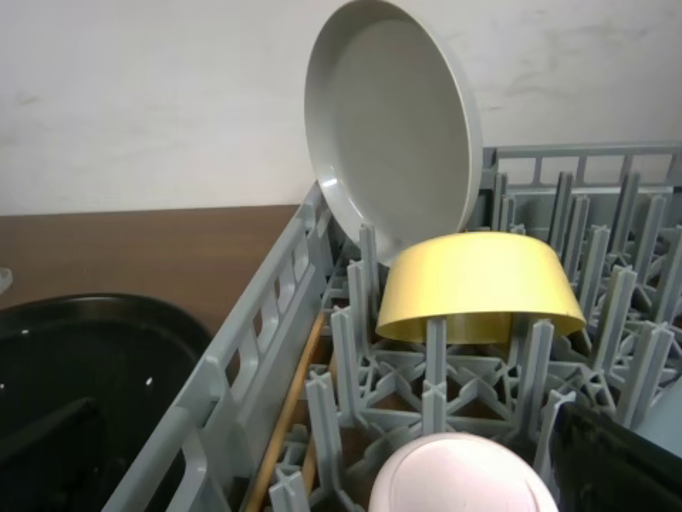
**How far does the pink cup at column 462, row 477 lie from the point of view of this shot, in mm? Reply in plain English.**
Close to 146 mm.

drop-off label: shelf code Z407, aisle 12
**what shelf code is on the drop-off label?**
the shelf code is Z407.

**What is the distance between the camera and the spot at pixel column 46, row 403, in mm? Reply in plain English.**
Depth: 343 mm.

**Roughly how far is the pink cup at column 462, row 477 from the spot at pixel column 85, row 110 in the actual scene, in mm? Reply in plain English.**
They're about 673 mm apart.

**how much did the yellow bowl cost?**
i can't tell what the yellow bowl cost from a photo.

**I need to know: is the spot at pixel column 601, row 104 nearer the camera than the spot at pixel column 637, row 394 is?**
No.

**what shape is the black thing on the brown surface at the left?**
it looks round.

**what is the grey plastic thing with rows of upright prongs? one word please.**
rack

